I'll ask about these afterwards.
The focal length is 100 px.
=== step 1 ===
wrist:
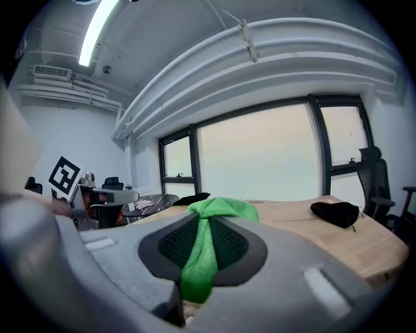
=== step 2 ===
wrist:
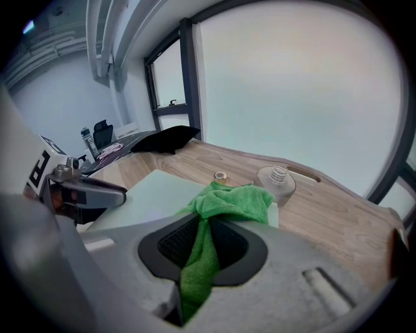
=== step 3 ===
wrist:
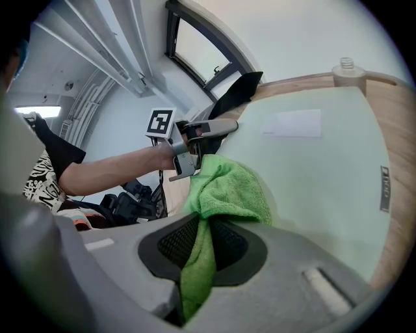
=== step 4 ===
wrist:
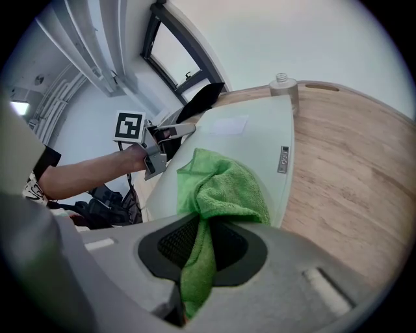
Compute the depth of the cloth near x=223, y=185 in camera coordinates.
10.9 cm
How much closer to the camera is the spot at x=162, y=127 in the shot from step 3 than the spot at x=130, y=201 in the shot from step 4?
181.8 cm
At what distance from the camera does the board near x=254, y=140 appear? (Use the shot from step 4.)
13.3 cm
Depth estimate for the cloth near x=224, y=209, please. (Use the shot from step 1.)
9.5 cm
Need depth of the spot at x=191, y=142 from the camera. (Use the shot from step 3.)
20.0 cm
